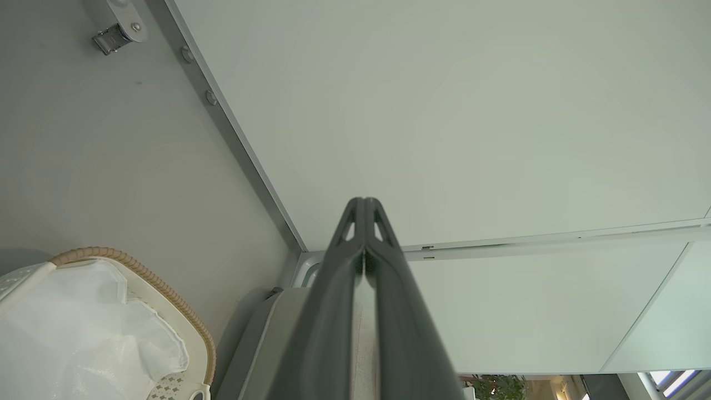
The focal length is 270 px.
[request] How far does the spot at pixel [227, 79] lie from the point of view of this shot? Use a full sentence.
[reply] In this image, the depth of the spot at pixel [227, 79] is roughly 60.0cm.
[request] Camera-to-spot at pixel [90, 111] range? Use a full sentence.
[reply] Measured from the camera, the spot at pixel [90, 111] is 42.5cm away.
[request] Give me the range from the camera to the spot at pixel [543, 115]. Use a full sentence.
[reply] In camera coordinates, the spot at pixel [543, 115] has a depth of 56.9cm.
